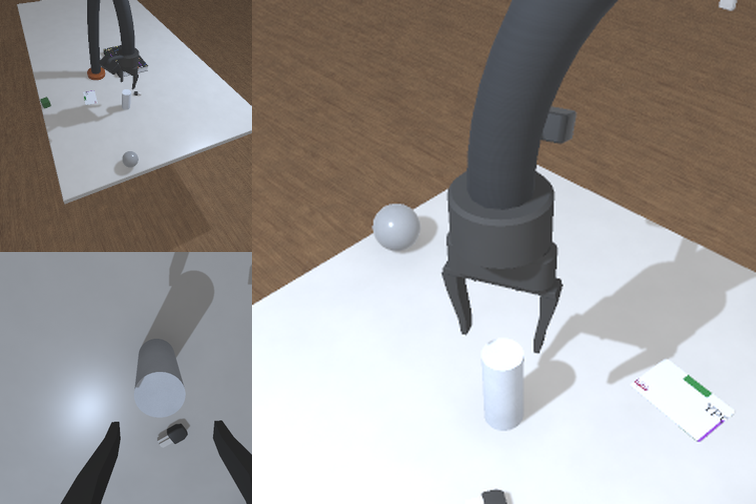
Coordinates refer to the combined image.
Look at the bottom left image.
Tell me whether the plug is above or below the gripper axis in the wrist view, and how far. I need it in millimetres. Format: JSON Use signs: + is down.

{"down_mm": 79}

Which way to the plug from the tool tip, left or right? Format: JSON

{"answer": "right"}

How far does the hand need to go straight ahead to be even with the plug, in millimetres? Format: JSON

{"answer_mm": 106}

